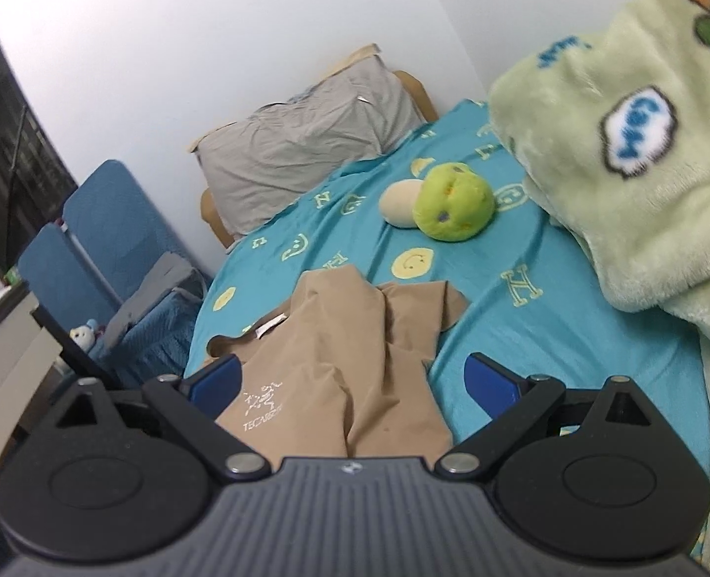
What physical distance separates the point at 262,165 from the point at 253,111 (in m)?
0.28

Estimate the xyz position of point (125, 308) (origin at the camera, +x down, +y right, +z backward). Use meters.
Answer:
(0.080, -0.823, -1.138)

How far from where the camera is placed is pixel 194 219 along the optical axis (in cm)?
128.2

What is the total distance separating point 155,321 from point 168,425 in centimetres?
107.7

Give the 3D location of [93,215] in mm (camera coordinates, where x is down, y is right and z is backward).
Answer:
(-273, -1030, -1160)

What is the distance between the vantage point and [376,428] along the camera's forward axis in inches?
12.21

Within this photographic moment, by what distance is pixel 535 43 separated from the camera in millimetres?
733

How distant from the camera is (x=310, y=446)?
309 millimetres

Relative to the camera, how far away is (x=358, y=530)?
0.04 m

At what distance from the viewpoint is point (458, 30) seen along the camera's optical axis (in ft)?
3.40

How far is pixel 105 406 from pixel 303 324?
1.245 ft

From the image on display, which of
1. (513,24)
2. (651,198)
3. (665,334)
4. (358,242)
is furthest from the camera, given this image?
(513,24)

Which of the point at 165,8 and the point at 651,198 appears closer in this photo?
the point at 651,198

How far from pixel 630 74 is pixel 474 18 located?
0.99 metres

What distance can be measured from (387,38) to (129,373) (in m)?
1.42

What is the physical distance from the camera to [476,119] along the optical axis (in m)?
0.86

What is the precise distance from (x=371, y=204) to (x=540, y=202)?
16.90 inches

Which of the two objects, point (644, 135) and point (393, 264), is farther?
point (393, 264)

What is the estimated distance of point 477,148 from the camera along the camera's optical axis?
0.67 m

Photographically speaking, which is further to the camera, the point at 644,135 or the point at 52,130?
the point at 52,130

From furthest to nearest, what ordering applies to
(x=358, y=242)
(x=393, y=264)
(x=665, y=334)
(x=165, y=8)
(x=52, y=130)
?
1. (x=52, y=130)
2. (x=165, y=8)
3. (x=358, y=242)
4. (x=393, y=264)
5. (x=665, y=334)

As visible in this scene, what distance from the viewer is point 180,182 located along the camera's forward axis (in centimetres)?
120.7

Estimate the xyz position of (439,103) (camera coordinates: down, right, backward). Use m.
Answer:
(-0.653, 0.301, -1.164)
